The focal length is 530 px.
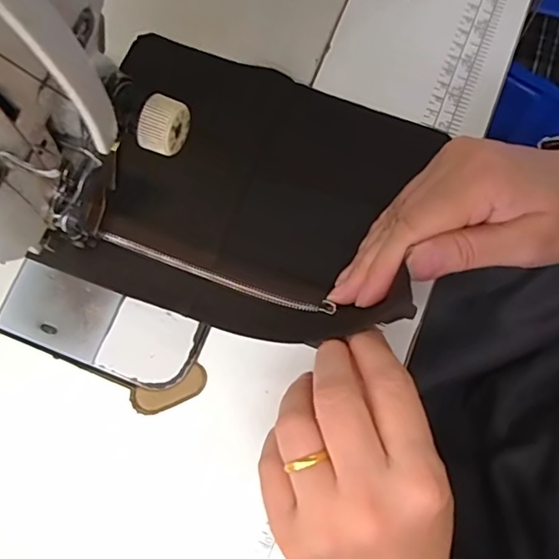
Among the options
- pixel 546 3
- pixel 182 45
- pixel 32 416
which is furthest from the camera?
pixel 546 3

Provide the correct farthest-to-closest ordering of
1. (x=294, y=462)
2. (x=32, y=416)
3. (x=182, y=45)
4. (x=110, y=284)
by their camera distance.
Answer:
(x=32, y=416)
(x=182, y=45)
(x=110, y=284)
(x=294, y=462)

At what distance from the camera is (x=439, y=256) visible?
0.808ft

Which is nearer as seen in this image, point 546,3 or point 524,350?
point 524,350

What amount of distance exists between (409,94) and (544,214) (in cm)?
12.7

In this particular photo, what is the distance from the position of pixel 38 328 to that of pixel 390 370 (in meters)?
0.205

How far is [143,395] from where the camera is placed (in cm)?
29.8

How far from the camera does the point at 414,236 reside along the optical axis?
247 mm

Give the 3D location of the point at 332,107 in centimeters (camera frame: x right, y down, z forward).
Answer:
(3.3, -10.8, 33.1)

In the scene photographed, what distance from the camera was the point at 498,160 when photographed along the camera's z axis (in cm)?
24.2

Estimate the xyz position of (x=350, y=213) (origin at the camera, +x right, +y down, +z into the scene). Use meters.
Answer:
(0.042, -0.039, 0.306)

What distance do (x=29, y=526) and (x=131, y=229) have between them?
0.781 ft

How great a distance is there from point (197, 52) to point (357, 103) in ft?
0.357

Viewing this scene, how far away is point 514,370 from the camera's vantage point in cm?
43.1

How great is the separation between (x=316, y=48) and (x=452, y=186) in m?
0.153

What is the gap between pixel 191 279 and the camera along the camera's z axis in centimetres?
30.5

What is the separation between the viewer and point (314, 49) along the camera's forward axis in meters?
0.338

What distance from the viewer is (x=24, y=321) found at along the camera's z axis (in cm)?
30.7

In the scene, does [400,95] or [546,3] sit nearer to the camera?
[400,95]

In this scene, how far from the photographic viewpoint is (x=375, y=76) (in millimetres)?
329

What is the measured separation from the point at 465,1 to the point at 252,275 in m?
0.227

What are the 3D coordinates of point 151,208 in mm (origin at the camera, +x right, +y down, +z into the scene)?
(-74, -41, 303)

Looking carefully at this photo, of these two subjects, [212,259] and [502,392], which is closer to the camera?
[212,259]
